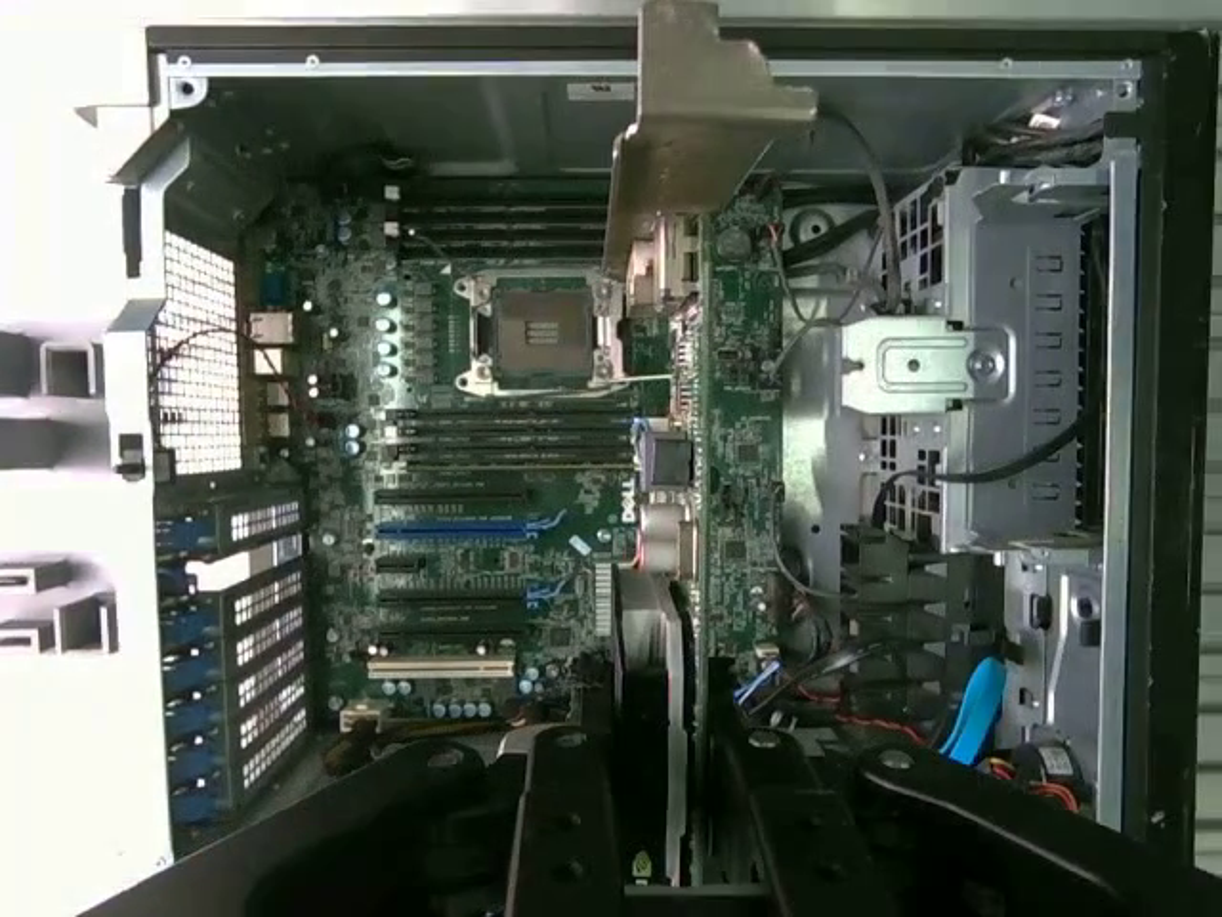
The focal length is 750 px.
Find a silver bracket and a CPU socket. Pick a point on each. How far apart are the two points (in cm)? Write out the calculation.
Silver bracket: at (909, 363), depth ≈ 37.2 cm
CPU socket: at (545, 339), depth ≈ 44.4 cm
Offset across the image ≈ 18.9 cm
Depth offset = 44.4 − 37.2 = 7.2 cm
Distance = √(offset across the image² + depth offset²) = √(18.9² + 7.2²) = 20.2 cm
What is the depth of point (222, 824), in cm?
34.4
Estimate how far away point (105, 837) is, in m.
0.47
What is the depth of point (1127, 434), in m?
0.31
